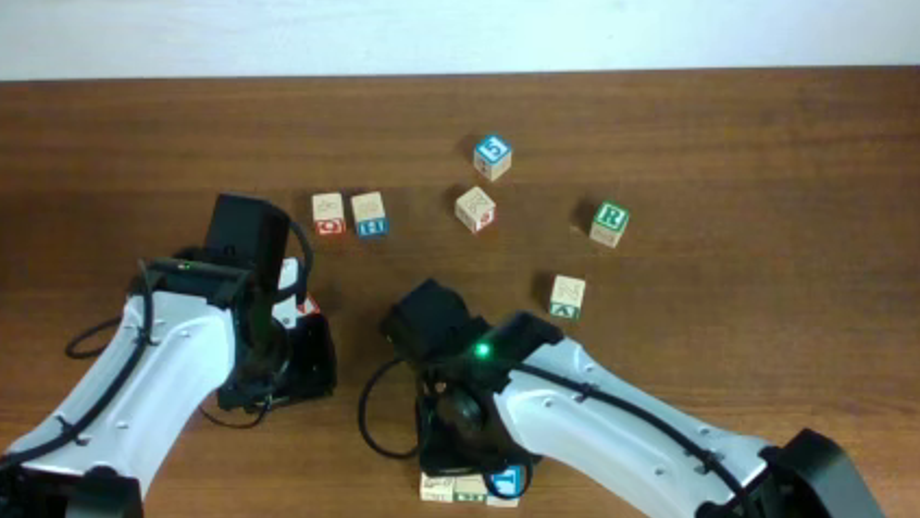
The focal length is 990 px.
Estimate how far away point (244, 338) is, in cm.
66.7
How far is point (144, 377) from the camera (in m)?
0.55
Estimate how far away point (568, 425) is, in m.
0.58
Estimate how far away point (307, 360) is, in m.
0.81
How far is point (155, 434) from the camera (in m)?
0.54
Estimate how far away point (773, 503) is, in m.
0.51
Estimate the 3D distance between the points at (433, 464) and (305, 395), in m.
0.12
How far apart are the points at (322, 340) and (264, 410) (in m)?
0.08
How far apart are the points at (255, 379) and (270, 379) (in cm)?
1.5
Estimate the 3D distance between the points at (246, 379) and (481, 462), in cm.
19.9
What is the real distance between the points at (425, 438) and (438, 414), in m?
0.02
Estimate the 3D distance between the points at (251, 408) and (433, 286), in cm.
20.4
